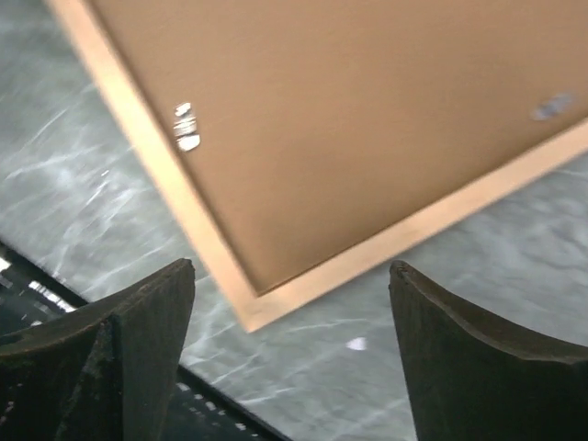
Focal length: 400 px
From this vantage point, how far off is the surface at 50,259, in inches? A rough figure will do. Around 9 inches.
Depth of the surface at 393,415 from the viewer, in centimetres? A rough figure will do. Roughly 25 centimetres.
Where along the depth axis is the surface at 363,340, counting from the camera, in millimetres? That's 237 millimetres.
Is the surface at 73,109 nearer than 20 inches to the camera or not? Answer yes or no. yes
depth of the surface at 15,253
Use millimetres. About 222 millimetres.
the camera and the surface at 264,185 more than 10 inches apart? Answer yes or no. no
